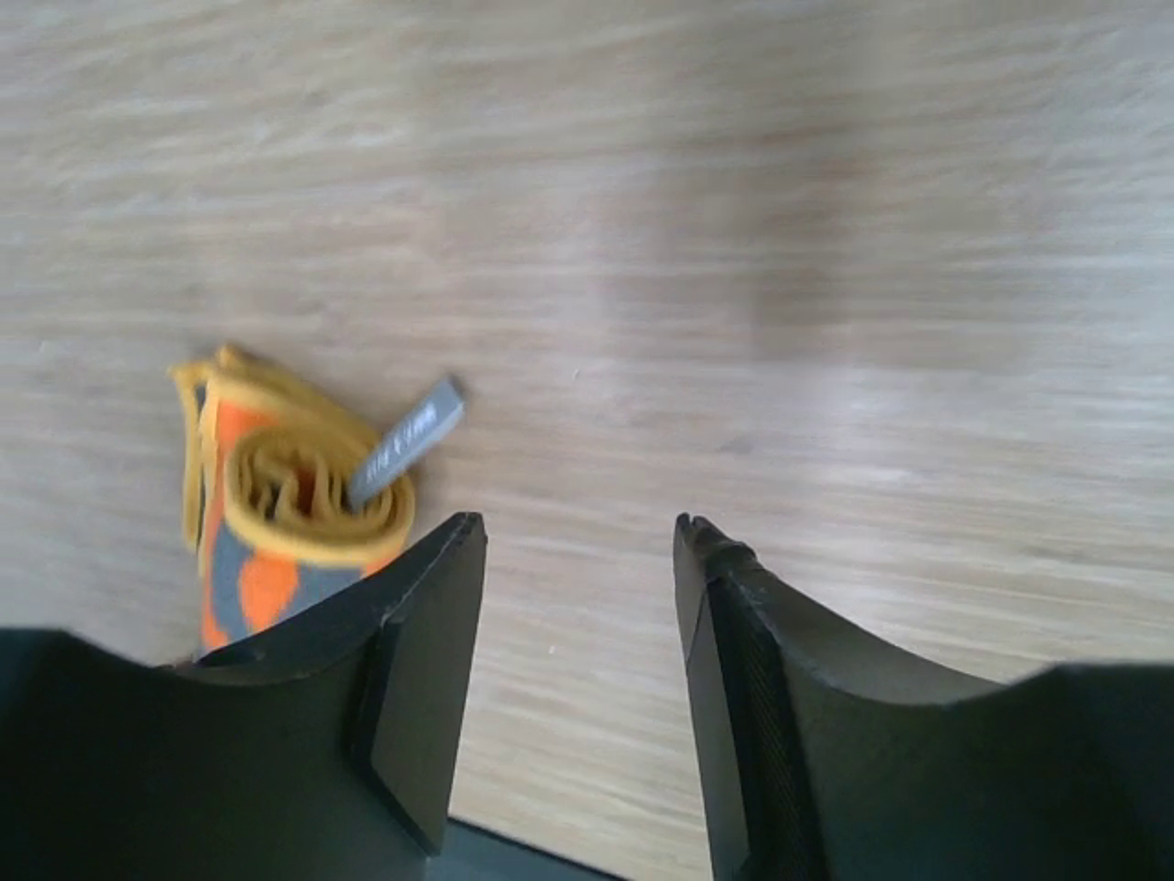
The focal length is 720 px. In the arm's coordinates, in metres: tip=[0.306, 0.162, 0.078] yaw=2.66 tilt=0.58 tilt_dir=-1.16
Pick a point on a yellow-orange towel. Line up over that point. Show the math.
Yellow-orange towel: at (276, 450)
Going straight down, the gripper lands at: (684, 402)
Gap right in the picture ≈ -0.136 m
Gap up in the picture ≈ -0.037 m
Picture right, in the arm's axes = (cos(yaw), sin(yaw)) = (cos(2.66), sin(2.66)) = (-0.886, 0.463)
Picture up, in the arm's axes = (-sin(yaw), cos(yaw)) = (-0.463, -0.886)
Move = gap right × picture right + gap up × picture up = -0.136 × (-0.886, 0.463) + (-0.037) × (-0.463, -0.886) = (0.138, -0.030) m
Target = tip + move = (0.306, 0.162) + (0.138, -0.030) = (0.444, 0.132) m
Length of the move = √(0.138² + (-0.030)²) = 0.141 m
Already lined up (within 0.02 m)? 0.141 ≥ 0.02, so no
